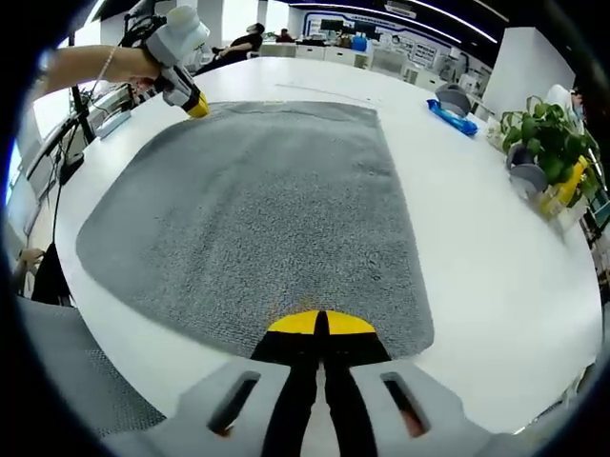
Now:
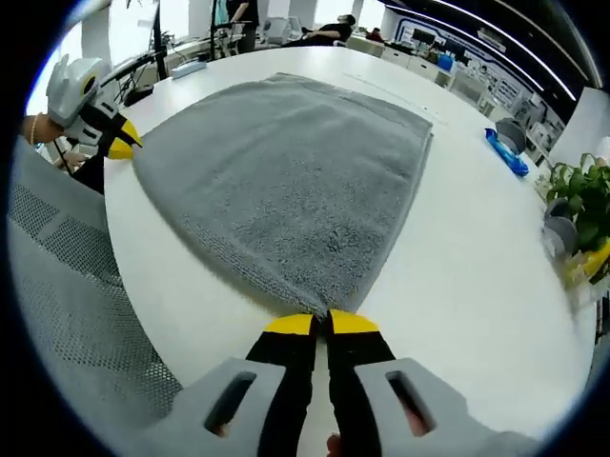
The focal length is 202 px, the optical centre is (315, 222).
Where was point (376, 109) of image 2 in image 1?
[323, 114]
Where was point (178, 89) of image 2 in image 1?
[108, 149]
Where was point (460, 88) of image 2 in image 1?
[381, 64]
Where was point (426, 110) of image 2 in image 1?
[366, 99]
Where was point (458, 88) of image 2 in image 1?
[379, 64]
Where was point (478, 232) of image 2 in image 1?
[463, 207]
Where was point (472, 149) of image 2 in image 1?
[421, 124]
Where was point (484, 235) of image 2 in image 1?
[468, 207]
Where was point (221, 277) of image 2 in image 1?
hidden
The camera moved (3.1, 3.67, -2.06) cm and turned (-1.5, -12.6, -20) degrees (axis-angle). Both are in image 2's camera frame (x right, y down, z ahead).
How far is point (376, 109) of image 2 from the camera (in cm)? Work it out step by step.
Same point in image 1: (323, 114)
Lens distortion: too large to triangulate
Depth by eye ≈ 29.8 cm
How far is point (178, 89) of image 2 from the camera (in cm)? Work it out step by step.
Same point in image 1: (108, 149)
Lens distortion: too large to triangulate
Depth by eye ≈ 32.1 cm
